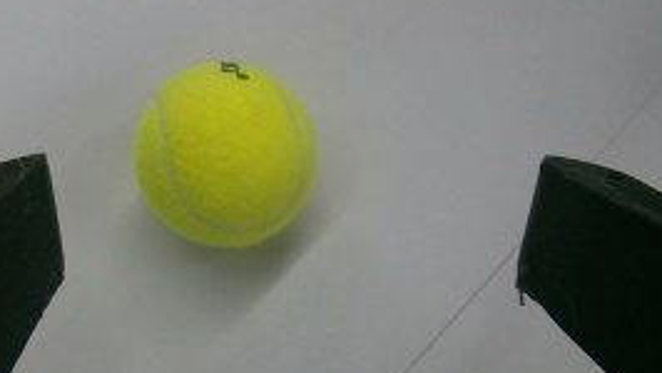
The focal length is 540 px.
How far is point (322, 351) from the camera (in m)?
0.20
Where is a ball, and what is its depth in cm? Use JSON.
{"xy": [227, 155], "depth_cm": 16.7}
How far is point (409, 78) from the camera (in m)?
0.26
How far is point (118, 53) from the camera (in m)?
0.26
